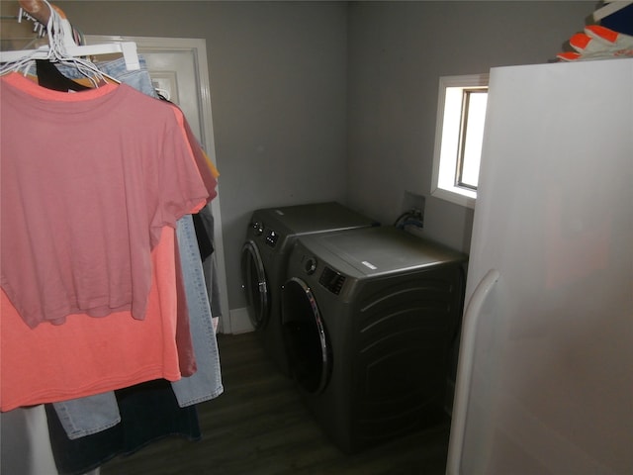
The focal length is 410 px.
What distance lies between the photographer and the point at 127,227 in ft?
3.06

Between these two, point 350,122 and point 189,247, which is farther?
point 350,122

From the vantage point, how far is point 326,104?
2908 mm

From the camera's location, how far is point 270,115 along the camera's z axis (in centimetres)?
279

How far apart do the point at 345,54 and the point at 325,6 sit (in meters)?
0.32

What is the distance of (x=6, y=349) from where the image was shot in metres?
0.91

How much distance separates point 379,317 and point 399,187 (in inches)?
39.6

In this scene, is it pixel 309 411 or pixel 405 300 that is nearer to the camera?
pixel 405 300

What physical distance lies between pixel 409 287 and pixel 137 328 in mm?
1139

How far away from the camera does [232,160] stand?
2783 mm

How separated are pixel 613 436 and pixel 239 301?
8.57ft

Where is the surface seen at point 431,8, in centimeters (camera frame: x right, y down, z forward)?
(57, -112, 204)

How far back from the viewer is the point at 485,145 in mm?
926

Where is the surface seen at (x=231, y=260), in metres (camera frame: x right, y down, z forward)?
(-0.61, 0.17, 2.99)

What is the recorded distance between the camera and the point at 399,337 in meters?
1.83

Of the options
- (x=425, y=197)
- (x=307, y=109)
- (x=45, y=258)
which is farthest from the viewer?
(x=307, y=109)

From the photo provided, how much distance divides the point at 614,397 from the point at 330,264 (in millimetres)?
1191

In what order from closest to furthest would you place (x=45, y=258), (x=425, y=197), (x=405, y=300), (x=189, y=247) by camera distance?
(x=45, y=258)
(x=189, y=247)
(x=405, y=300)
(x=425, y=197)

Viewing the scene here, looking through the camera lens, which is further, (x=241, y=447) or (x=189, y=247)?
(x=241, y=447)

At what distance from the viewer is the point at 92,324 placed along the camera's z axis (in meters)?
0.99

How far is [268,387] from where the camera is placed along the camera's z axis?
2.51m

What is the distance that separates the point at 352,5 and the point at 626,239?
2.55 meters

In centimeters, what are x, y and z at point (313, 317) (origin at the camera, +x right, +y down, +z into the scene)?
(-2, 37, 191)
